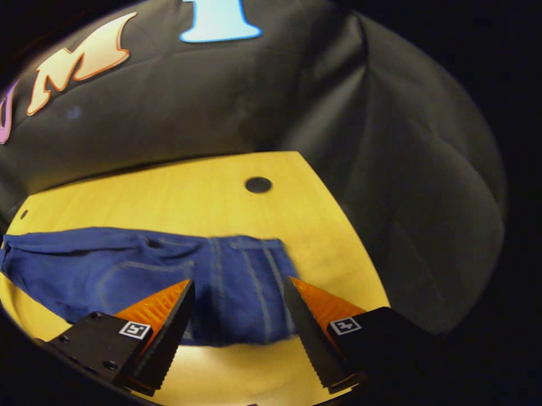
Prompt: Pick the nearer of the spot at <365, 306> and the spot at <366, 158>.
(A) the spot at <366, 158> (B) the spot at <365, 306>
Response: B

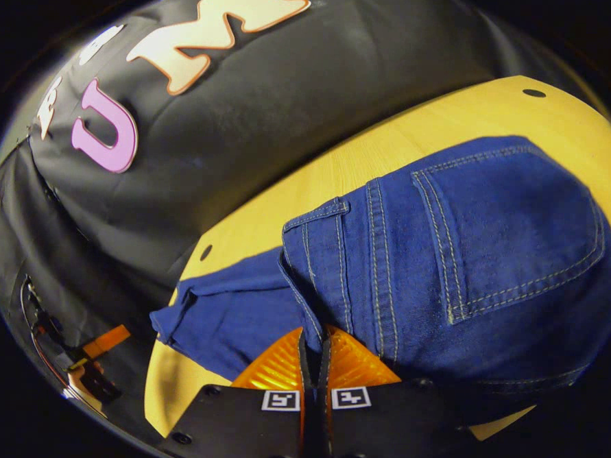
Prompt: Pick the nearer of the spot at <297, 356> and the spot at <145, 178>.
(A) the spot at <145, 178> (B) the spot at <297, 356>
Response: B

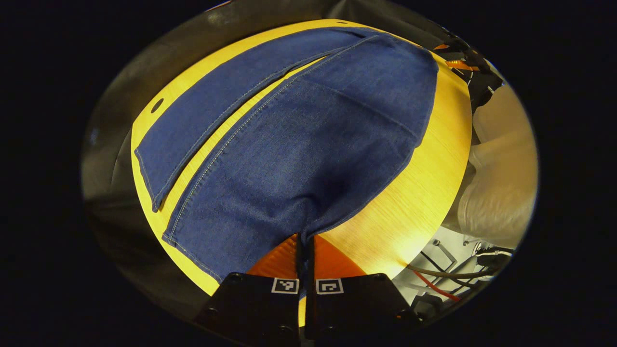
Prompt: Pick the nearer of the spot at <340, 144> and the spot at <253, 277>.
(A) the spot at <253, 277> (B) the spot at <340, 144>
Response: A

